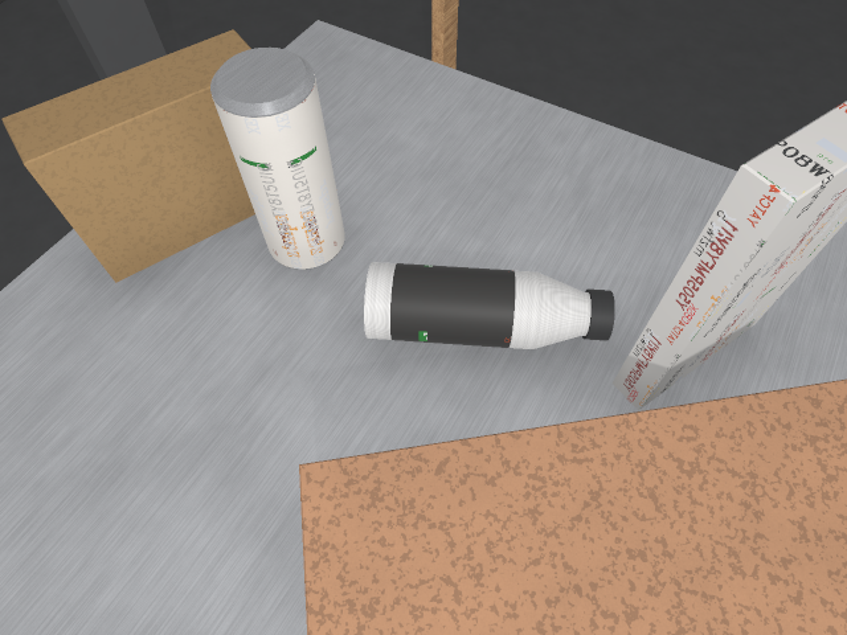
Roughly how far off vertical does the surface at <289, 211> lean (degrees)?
0°
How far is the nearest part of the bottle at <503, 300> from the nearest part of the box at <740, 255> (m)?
0.017 m
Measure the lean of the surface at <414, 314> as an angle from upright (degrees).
41°
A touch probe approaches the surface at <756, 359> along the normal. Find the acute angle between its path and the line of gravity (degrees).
0°
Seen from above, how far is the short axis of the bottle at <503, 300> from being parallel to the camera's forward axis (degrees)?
5°
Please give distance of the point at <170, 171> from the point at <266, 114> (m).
0.105 m
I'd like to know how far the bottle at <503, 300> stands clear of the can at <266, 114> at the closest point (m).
0.039 m
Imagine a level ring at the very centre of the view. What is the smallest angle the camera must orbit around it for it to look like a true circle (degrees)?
32°
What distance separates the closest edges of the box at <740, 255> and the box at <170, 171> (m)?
0.256 m
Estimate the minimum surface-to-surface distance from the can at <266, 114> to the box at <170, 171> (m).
0.017 m
